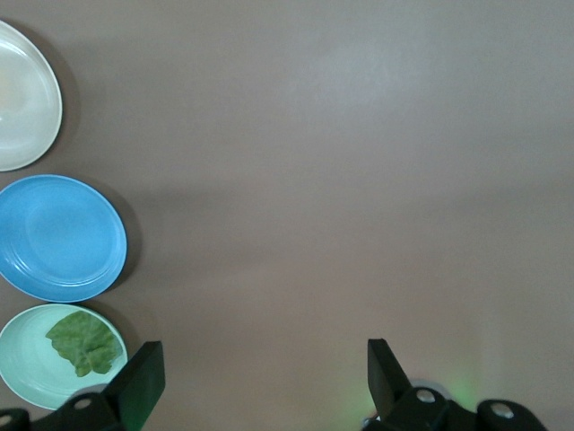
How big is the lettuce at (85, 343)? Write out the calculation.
Physical span ≈ 11.1 cm
Edge pixels: (64, 318), (108, 370)
Span in pixels = √((108 − 64)² + (370 − 318)²) = 68 px
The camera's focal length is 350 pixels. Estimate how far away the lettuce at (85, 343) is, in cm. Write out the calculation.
Depth = focal length × physical span ÷ span in pixels = 350 × 11.1 ÷ 68 = 57.1 cm
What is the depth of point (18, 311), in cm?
55.4
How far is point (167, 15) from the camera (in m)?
0.470
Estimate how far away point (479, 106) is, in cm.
53.8
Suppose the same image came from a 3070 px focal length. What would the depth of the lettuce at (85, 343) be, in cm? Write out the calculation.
Depth = focal length × physical span ÷ span in pixels = 3070 × 11.1 ÷ 68 = 501.1 cm
